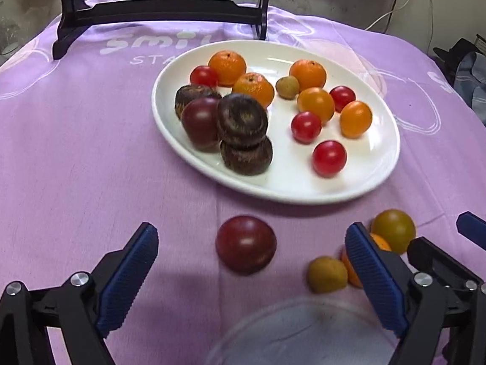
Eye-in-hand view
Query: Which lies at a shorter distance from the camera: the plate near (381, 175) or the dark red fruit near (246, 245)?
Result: The dark red fruit.
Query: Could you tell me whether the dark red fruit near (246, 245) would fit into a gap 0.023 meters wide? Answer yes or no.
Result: No.
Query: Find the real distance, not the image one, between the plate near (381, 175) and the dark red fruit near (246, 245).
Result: About 12.4 centimeters.
